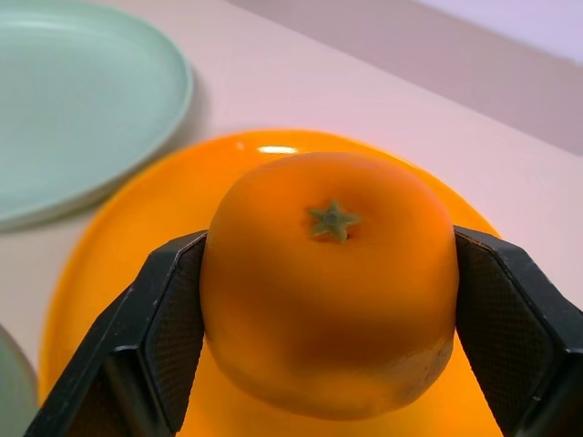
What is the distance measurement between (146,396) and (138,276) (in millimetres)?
22

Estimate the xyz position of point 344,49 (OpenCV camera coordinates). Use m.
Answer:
(0.054, -0.158, 0.336)

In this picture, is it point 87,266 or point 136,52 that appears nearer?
point 87,266

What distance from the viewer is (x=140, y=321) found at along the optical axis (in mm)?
61

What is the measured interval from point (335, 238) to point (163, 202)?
11.9 cm

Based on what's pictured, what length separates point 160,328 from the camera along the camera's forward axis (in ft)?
0.206

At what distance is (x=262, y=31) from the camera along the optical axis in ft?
1.085

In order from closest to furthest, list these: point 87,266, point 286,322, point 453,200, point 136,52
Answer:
1. point 286,322
2. point 87,266
3. point 453,200
4. point 136,52

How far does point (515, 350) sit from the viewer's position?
0.065m

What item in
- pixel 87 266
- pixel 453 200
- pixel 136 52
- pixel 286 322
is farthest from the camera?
pixel 136 52

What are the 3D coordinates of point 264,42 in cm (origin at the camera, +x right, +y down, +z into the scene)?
(-2.0, -15.6, 31.7)

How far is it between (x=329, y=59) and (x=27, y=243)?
270mm

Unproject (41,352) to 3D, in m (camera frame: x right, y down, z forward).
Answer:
(-0.083, 0.046, 0.121)

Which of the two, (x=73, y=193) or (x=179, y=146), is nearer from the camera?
(x=73, y=193)

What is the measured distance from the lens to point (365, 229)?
0.079 m

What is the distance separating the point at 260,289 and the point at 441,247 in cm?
4.2

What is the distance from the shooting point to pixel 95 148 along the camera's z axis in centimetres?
19.8

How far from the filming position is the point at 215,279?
0.080 meters

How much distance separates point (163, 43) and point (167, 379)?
0.249 metres

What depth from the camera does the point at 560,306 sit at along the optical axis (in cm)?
6.2

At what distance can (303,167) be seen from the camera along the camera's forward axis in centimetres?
9.3

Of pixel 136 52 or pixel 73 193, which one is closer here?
pixel 73 193
